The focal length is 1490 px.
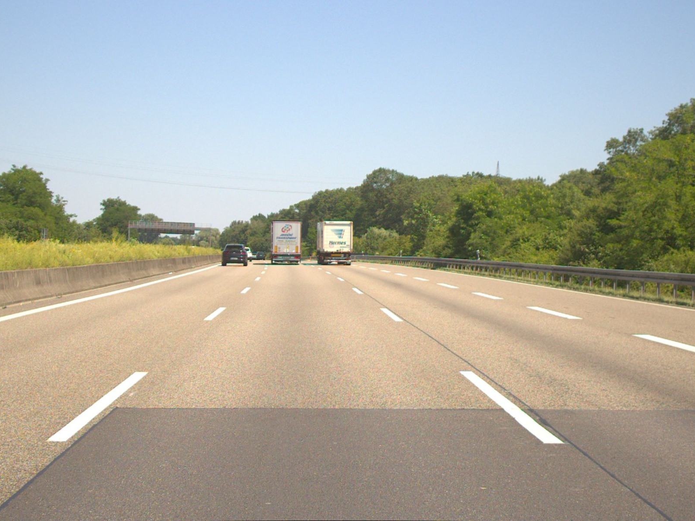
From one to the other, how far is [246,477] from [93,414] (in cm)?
368

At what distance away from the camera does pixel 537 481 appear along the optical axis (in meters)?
9.56

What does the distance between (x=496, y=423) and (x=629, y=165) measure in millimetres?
44763

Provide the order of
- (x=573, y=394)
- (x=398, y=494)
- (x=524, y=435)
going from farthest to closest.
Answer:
(x=573, y=394) > (x=524, y=435) > (x=398, y=494)

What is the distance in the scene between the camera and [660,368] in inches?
731

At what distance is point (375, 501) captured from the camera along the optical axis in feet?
29.1

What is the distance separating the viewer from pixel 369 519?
830cm

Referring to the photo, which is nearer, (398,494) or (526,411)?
(398,494)

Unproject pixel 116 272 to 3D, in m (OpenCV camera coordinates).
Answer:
(-8.50, 0.44, 54.73)

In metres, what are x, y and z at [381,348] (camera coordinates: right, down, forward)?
(0.48, 1.24, 21.17)

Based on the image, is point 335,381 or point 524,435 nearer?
point 524,435

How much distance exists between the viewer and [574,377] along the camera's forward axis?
17115mm

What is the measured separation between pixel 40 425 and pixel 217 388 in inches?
130

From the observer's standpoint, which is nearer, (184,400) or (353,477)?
(353,477)

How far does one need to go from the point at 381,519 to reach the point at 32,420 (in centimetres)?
506

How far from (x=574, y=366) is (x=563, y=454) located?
788cm

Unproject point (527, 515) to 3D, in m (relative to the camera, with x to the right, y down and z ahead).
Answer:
(1.02, 1.44, 8.46)

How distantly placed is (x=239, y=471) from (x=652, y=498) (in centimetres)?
270

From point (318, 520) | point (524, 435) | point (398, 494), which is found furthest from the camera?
point (524, 435)

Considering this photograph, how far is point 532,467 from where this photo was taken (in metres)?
10.2

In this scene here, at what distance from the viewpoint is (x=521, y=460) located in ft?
34.7

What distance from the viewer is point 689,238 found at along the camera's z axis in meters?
56.4

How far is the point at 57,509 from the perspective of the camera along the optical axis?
8.53 m
